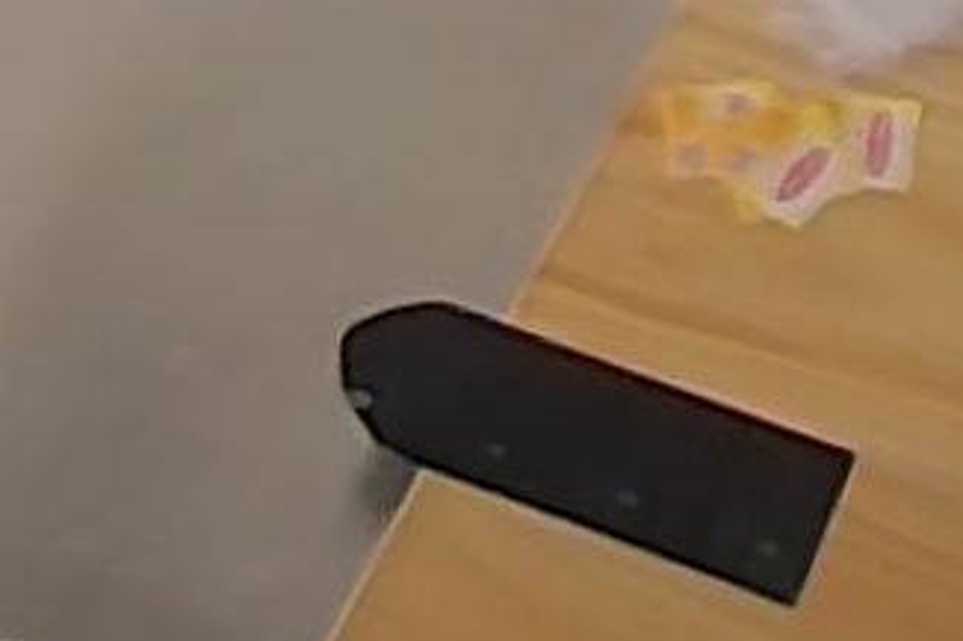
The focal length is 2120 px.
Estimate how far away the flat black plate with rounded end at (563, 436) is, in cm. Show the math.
Endpoints: (338, 349), (827, 532)
True size ≈ 17.8 cm
Size in the image = √((827 - 338)² + (532 - 349)²) = 522 px
Distance = focal length × true size / size in the image = 2120 × 17.8 / 522 = 72.3 cm
